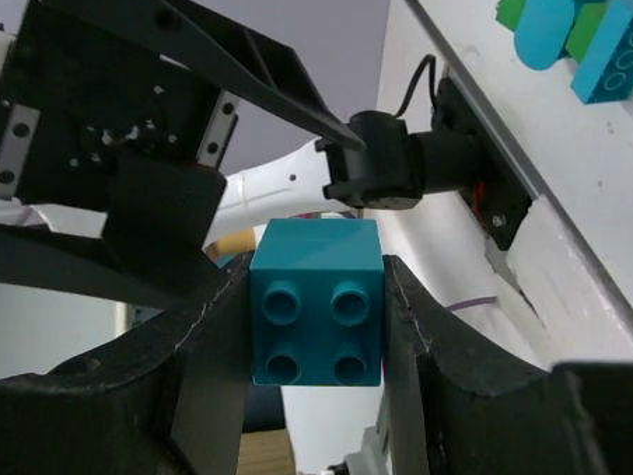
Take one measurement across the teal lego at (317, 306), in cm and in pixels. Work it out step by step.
Real span ≈ 4.7 cm
Edge pixels: (317, 219), (317, 384)
Span in pixels = 384 − 219 = 165 px
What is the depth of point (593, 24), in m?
0.324
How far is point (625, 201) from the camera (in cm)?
35.8
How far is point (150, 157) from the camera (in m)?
0.234
